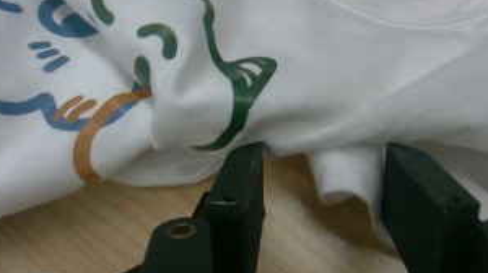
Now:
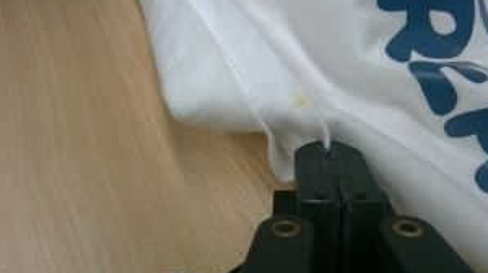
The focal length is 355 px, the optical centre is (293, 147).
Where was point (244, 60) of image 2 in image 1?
out of view
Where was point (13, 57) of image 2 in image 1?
out of view
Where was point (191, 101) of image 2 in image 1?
out of view
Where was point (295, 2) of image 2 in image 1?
out of view
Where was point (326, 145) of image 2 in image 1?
moved
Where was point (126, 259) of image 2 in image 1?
out of view
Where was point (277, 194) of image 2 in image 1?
on the gripper
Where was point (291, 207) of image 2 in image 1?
on the gripper
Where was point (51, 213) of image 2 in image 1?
out of view
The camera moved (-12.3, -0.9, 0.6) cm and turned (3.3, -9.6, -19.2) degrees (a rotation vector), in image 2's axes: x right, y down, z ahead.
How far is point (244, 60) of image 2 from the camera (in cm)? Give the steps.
In image 1: out of view, so can't triangulate
Estimated depth: about 10.6 cm
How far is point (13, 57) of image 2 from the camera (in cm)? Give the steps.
In image 1: out of view, so can't triangulate
Estimated depth: about 14.5 cm
